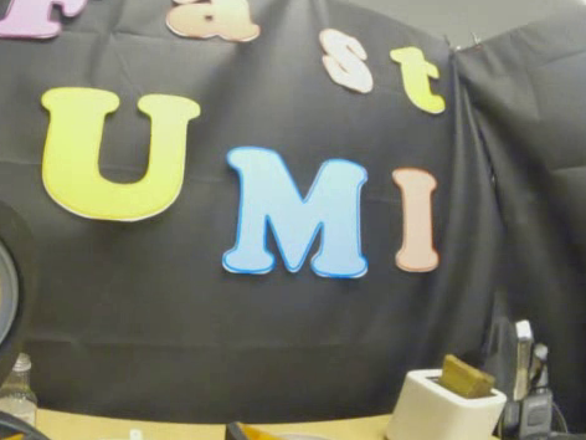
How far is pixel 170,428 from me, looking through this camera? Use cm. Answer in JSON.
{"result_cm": 66.7}

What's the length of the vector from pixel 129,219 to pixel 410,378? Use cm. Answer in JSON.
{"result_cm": 67.2}

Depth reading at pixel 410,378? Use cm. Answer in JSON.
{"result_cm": 67.5}

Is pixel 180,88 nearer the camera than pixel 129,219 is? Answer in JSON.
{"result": false}

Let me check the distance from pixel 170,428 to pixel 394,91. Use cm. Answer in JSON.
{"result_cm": 114.8}

